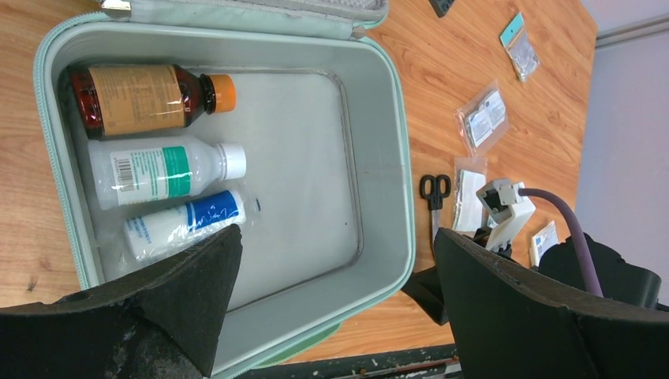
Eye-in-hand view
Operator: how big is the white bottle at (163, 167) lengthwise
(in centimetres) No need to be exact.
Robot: About 10 cm
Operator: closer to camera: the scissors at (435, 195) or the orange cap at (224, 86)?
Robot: The orange cap
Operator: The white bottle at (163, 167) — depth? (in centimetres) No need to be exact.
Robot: About 22 cm
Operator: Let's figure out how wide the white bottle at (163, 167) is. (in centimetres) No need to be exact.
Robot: About 4 cm
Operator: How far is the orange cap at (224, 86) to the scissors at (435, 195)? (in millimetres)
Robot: About 311 mm
